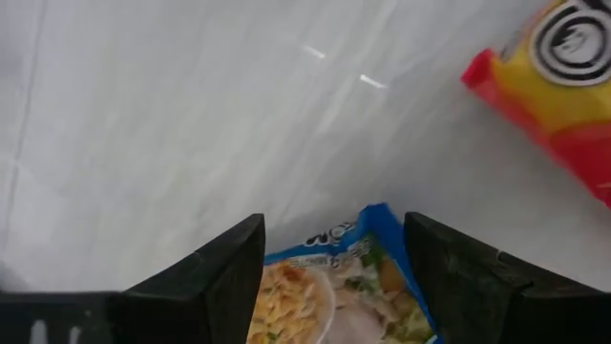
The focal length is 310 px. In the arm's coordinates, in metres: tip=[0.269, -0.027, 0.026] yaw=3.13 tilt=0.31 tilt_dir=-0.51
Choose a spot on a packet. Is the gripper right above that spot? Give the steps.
Packet: pixel (371, 225)
Spot straight below the gripper: (351, 200)
Offset right in the image ≈ 0.011 m
Offset up in the image ≈ -0.003 m
Image right, in the arm's axes = (cos(yaw), sin(yaw)) = (cos(3.13), sin(3.13)) = (-1.000, 0.012)
Image up, in the arm's axes = (-sin(yaw), cos(yaw)) = (-0.012, -1.000)
Move = offset right · image right + offset up · image up = 0.011 · (-1.000, 0.012) + (-0.003) · (-0.012, -1.000) = (-0.011, 0.003) m
Goal = tip + move = (0.269, -0.027) + (-0.011, 0.003) = (0.258, -0.024) m
Length of the move = √((-0.011)² + 0.003²) = 0.011 m
Lined up (within 0.02 m)? 0.011 < 0.02, so yes
